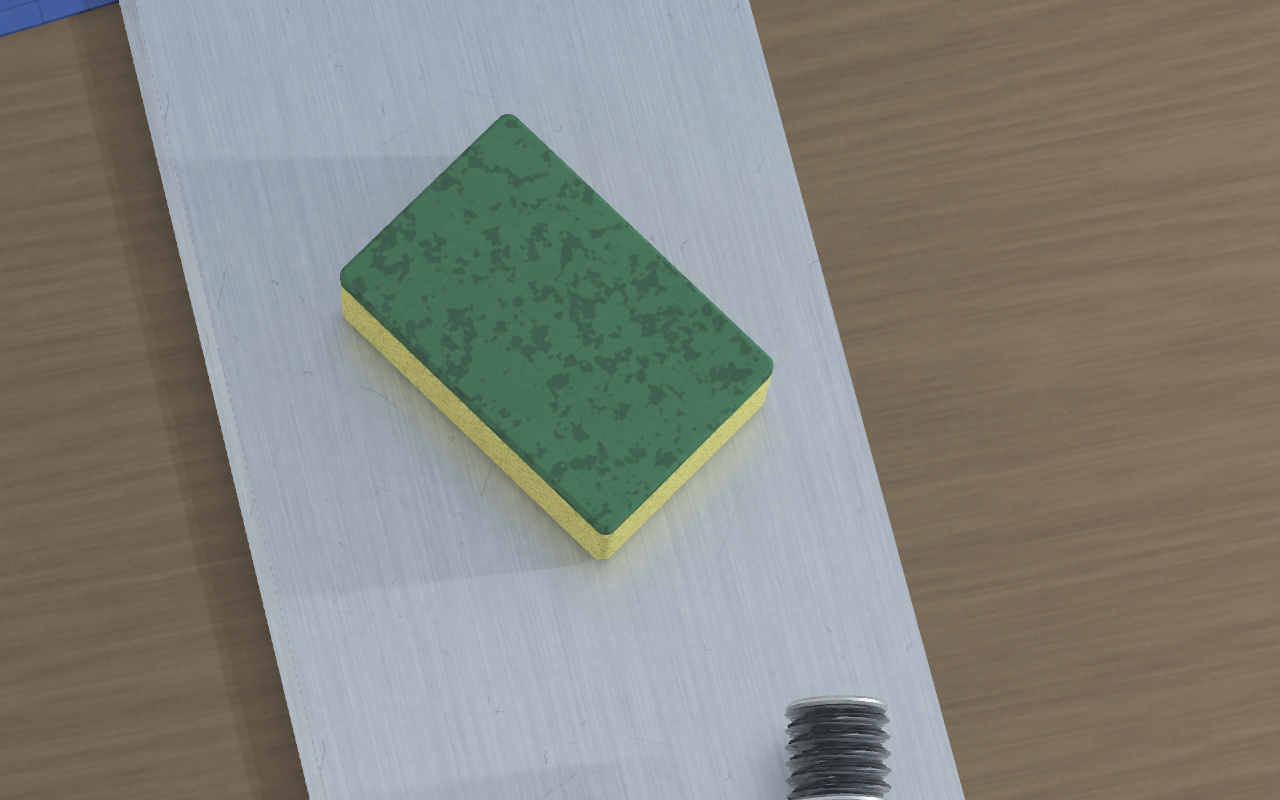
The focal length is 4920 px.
Question: Does the surface at (715, 106) fall at a range of less than 57 cm from the camera? Yes or no?
Answer: no

Question: Find the real distance, not the image one, between the sponge at (554, 336) and the surface at (772, 60).
Answer: Straight line: 34 cm.

Question: Where along the depth axis is the surface at (253, 529), counting from the camera?
Answer: I'd say 147 cm.

Question: Are the camera and the sponge at (554, 336) separated by more than 200 cm? Yes or no?
Answer: no

Question: In terms of distance to the camera, which is greater: the surface at (323, 94) or the surface at (911, 235)?
Answer: The surface at (911, 235) is the more distant one.

Question: Report the depth value at the surface at (842, 305).
Answer: 151 cm from the camera.

Question: What's the range from the camera to the surface at (570, 118)?
Answer: Roughly 126 cm.

